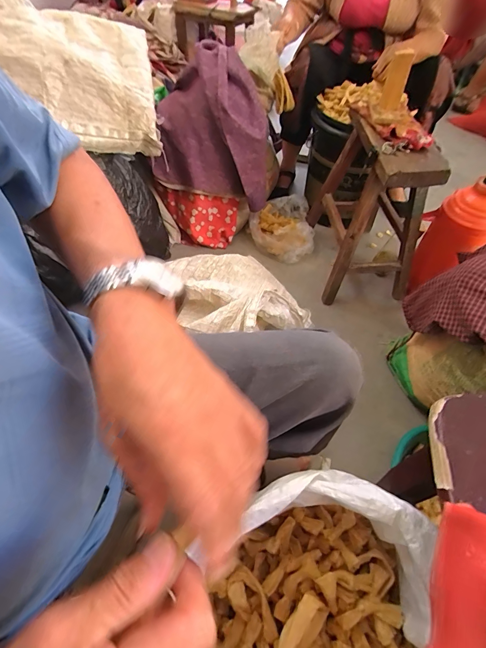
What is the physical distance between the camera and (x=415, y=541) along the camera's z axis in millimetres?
362

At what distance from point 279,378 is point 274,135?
1288mm

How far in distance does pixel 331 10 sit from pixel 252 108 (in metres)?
0.62

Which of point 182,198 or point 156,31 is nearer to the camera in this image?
point 182,198

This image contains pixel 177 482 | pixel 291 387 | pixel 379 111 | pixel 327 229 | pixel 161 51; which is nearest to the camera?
pixel 177 482

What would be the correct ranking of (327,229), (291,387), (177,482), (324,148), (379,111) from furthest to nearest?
(327,229), (324,148), (379,111), (291,387), (177,482)

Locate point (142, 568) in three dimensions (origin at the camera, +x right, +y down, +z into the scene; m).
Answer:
(-0.053, 0.128, 0.175)

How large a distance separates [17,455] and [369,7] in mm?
1540

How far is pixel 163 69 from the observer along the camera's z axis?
1.58 m

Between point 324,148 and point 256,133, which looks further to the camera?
point 324,148

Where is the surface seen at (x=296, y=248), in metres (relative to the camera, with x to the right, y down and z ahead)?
(0.181, -0.253, 1.131)

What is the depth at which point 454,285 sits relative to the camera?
653mm

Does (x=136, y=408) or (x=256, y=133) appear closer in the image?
(x=136, y=408)

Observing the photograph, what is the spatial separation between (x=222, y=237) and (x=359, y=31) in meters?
0.81

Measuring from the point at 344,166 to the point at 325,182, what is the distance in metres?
0.12

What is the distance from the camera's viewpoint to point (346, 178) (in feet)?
3.56

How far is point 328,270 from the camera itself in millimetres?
1137

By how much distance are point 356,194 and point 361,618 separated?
3.582 ft

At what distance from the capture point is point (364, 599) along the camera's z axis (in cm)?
42.2

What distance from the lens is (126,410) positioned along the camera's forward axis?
7.24 inches

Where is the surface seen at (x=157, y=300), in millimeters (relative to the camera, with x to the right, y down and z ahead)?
(-57, -15, 225)

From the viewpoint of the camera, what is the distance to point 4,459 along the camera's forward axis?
19.8 cm

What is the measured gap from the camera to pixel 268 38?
0.95 meters
